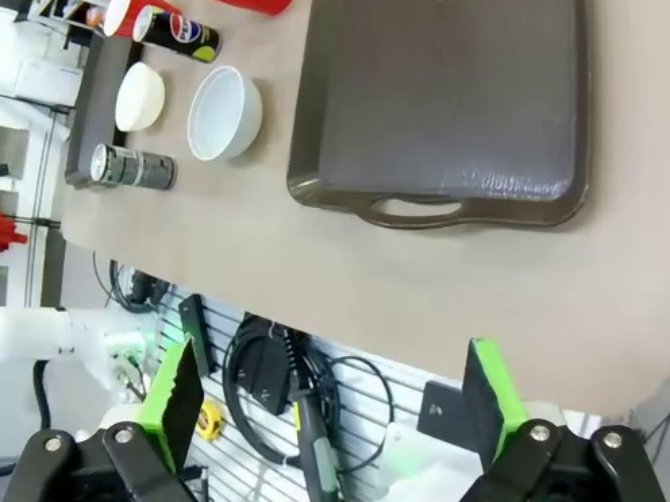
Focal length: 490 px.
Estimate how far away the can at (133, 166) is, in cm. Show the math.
Physical size ≈ 4.7 cm
Opposite edges: (131, 185), (136, 151)
Size in pixels = √((136 − 131)² + (185 − 151)²) = 34 px
Distance = focal length × physical size / size in pixels = 490 × 4.7 / 34 = 67.7 cm
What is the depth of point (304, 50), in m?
0.48
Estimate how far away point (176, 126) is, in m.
0.71
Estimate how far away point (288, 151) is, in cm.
51.4
